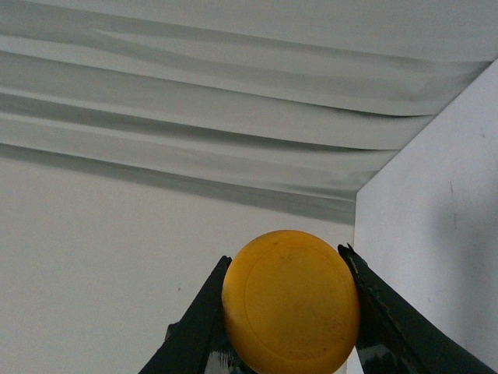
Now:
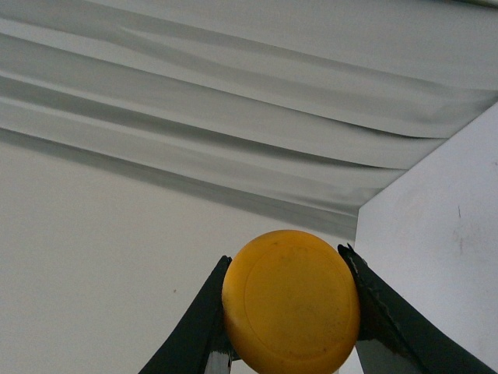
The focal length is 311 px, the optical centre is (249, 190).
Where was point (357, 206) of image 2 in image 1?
[355, 191]
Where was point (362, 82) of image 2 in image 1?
[346, 65]
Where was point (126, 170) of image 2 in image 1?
[121, 174]
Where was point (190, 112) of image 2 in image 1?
[178, 110]
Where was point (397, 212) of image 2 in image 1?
[393, 193]
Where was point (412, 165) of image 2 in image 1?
[404, 145]
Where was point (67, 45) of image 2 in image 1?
[48, 53]
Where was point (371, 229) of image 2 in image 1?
[369, 212]
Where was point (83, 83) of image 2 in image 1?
[68, 90]
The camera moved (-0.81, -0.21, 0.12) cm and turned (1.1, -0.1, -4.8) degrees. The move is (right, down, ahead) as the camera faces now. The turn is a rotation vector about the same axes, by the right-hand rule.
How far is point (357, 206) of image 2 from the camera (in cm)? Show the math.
In image 1: (355, 191)
Lens distortion: small
With the camera's turn undone = (355, 191) rotated by (-1.1, 0.1, 4.8) degrees = (355, 206)
Disparity in x = 355 - 357 = -2 px, too small to triangulate
Depth by eye ≈ 82.0 cm
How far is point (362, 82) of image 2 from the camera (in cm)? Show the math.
In image 1: (346, 65)
Lens distortion: small
With the camera's turn undone = (346, 65) rotated by (-1.1, 0.1, 4.8) degrees = (356, 80)
Disparity in x = 356 - 362 = -6 px, too small to triangulate
Depth by eye ≈ 41.4 cm
